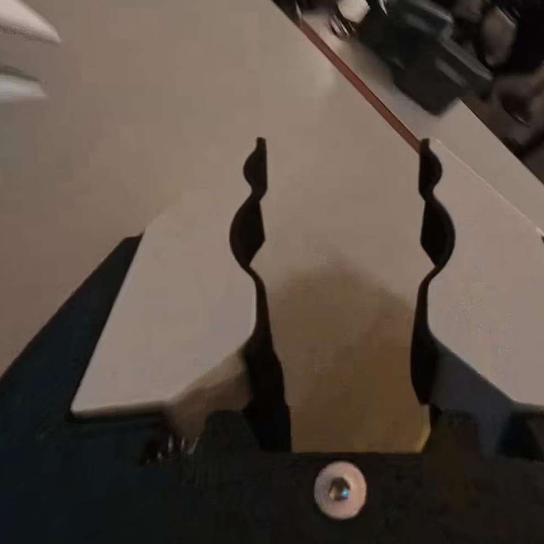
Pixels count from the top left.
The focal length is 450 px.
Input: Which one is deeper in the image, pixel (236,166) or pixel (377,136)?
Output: pixel (377,136)
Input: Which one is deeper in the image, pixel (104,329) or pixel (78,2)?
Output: pixel (78,2)
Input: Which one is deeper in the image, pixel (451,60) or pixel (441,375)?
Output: pixel (451,60)
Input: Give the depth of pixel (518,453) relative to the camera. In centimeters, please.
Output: 6.6cm
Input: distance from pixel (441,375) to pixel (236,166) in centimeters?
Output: 28.8cm
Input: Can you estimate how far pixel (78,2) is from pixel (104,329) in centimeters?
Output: 35.3cm
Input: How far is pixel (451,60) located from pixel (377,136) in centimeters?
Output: 11.8cm
